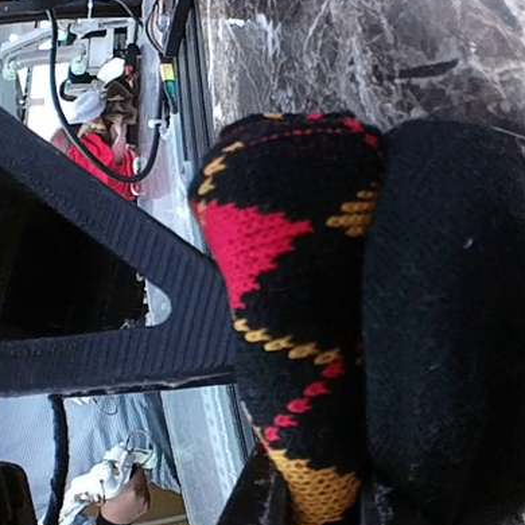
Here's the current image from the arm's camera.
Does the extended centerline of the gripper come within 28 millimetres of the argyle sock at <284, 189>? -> Nope
